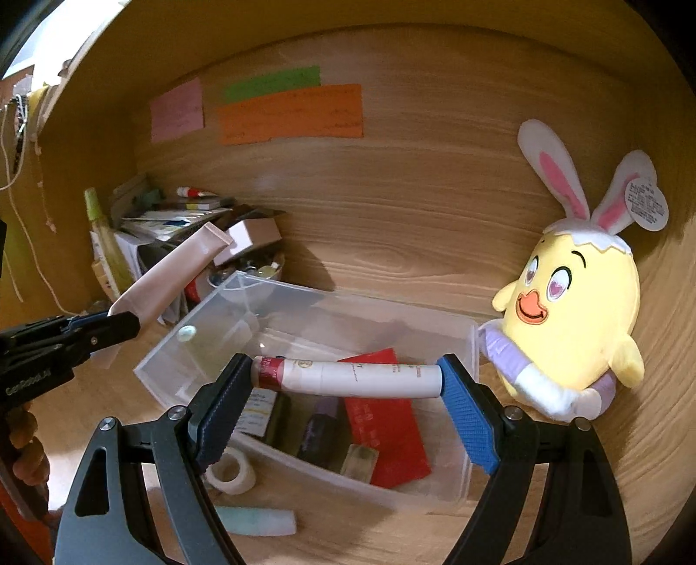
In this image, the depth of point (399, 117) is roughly 236 millimetres.
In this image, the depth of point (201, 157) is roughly 336 millimetres.
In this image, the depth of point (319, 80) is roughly 233 millimetres.
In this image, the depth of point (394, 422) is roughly 203 millimetres.
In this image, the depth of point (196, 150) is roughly 331 millimetres.
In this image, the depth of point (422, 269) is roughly 326 millimetres.
